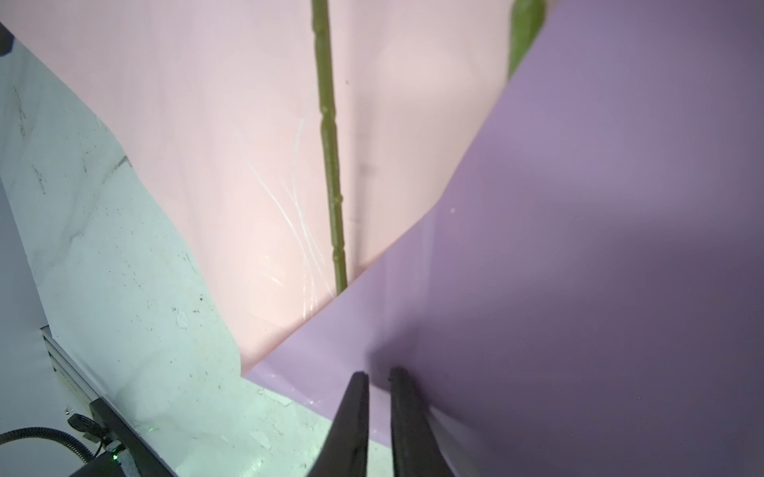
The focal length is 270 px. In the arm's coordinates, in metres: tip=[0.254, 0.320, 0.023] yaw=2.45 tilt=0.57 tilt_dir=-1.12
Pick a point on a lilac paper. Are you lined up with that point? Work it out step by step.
Lilac paper: at (566, 300)
Spot straight below the gripper: (378, 378)
Gap right in the picture ≈ 0.050 m
Gap up in the picture ≈ 0.041 m
Picture right, in the arm's axes = (cos(yaw), sin(yaw)) = (cos(2.45), sin(2.45)) = (-0.770, 0.638)
Picture up, in the arm's axes = (-sin(yaw), cos(yaw)) = (-0.638, -0.770)
Move = gap right · picture right + gap up · picture up = 0.050 · (-0.770, 0.638) + 0.041 · (-0.638, -0.770) = (-0.065, 0.000) m
New position = tip + move = (0.254, 0.320) + (-0.065, 0.000) = (0.189, 0.320) m
Distance to move = √((-0.065)² + 0.000²) = 0.065 m
Lined up (within 0.02 m)? 0.065 ≥ 0.02, so no
